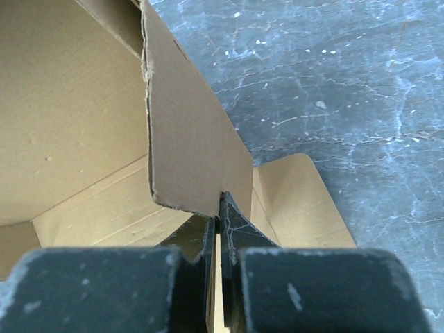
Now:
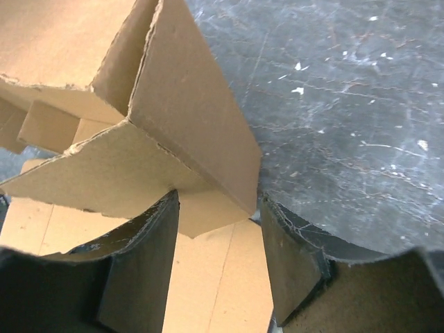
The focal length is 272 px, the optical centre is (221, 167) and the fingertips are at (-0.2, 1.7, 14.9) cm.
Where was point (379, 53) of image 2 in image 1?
[253, 41]
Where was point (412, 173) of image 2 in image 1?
[323, 133]
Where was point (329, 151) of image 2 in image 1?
[250, 143]
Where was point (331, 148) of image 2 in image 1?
[251, 140]
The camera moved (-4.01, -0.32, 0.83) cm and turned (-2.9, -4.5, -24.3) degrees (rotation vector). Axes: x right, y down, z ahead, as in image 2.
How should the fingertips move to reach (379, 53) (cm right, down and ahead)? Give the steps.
In image 1: (253, 41)
Lens distortion: small
Corrected for the turn = (253, 41) rotated by (2.9, 4.5, 24.3) degrees = (330, 52)
Disparity in x = 330 - 379 = -49 px
Pixels from centre = 330 - 221 = 109 px
Depth = (focal length * move right - pixels from centre * move ahead) / disparity = (272 * (-4.01) - 109 * 0.83) / (-49) = (-1090.72 - 90.47) / (-49) = -1181.19 / (-49) = 24.1 cm
Right of the camera ~ 14.1 cm
Down from the camera ~ -10.3 cm
Offset = (right, down, depth) - fingertips = (14.1, -10.3, 24.1) - (-0.2, 1.7, 14.9) = (14.3, -12.0, 9.2) cm
Between the fingers? no
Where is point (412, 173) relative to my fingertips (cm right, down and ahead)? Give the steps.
In image 1: (323, 133)
Lens distortion: small
Corrected for the turn = (323, 133) rotated by (2.9, 4.5, 24.3) degrees = (356, 169)
Disparity in x = 356 - 412 = -56 px
Pixels from centre = 356 - 221 = 135 px
Depth = (focal length * move right - pixels from centre * move ahead) / disparity = (272 * (-4.01) - 135 * 0.83) / (-56) = (-1090.72 - 112.05) / (-56) = -1202.77 / (-56) = 21.5 cm
Right of the camera ~ 15.3 cm
Down from the camera ~ 0.5 cm
Offset = (right, down, depth) - fingertips = (15.3, 0.5, 21.5) - (-0.2, 1.7, 14.9) = (15.5, -1.2, 6.6) cm
Between the fingers? no
